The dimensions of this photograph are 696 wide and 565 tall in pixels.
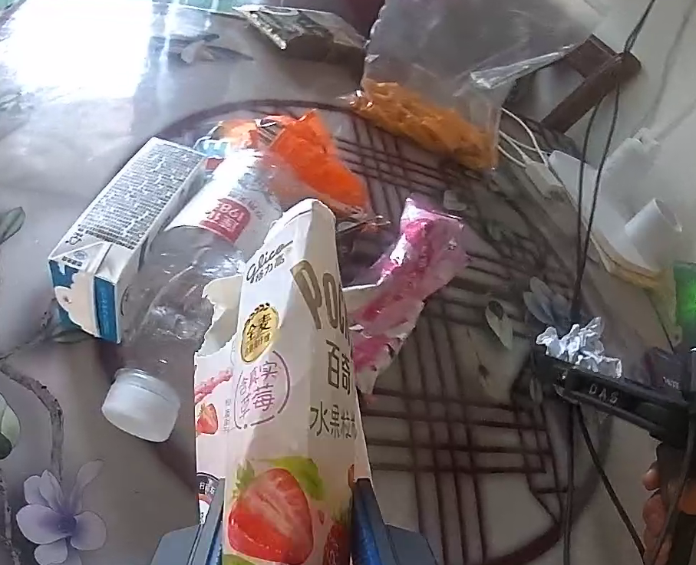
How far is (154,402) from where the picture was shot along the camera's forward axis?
6.85 inches

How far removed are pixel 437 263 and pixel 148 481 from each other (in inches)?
8.76

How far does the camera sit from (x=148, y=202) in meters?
0.222

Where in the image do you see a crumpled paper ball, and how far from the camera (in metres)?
[578, 343], 0.318 metres

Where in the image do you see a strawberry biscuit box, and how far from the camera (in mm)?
(286,477), 84 mm

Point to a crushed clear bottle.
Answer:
[194, 277]

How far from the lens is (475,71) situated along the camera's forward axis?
44.6 centimetres

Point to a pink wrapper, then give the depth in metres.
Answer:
(409, 281), 0.283 metres

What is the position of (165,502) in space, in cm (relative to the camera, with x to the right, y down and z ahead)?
(-8.3, 9.8, 18.5)

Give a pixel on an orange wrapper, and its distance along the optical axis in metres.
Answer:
(313,155), 0.295 metres

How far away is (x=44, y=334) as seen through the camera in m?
0.209

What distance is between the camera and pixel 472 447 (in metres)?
0.274

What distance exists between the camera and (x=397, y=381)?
0.281m

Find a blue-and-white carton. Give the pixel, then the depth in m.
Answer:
(117, 231), 0.203 m

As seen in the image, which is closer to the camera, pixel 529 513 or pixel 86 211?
pixel 86 211

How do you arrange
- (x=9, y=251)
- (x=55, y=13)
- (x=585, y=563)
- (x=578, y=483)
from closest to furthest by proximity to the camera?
1. (x=9, y=251)
2. (x=585, y=563)
3. (x=578, y=483)
4. (x=55, y=13)

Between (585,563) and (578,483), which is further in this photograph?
(578,483)

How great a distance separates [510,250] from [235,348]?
373mm

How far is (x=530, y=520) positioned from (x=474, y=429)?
0.072 metres

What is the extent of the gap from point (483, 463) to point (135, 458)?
0.204 meters

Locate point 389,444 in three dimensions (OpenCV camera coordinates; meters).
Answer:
(0.024, 0.089, 0.252)

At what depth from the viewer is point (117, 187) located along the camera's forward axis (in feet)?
0.725

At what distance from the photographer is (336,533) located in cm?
8.8
